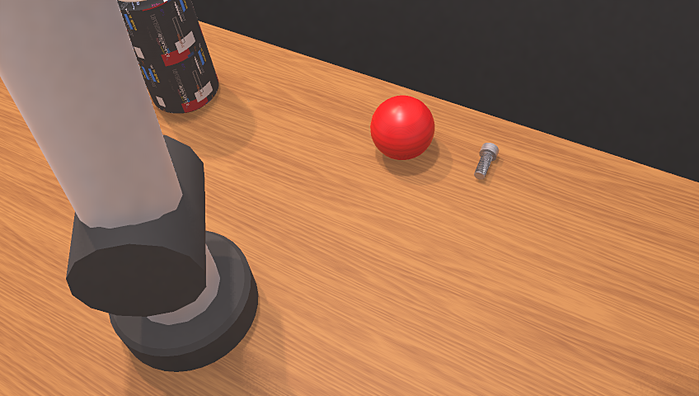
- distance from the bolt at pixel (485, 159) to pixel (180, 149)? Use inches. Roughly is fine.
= 11
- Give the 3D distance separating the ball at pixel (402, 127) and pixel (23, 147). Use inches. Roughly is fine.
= 15
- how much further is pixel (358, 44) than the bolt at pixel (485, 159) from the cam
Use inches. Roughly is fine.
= 18
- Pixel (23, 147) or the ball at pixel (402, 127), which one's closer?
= ball at pixel (402, 127)
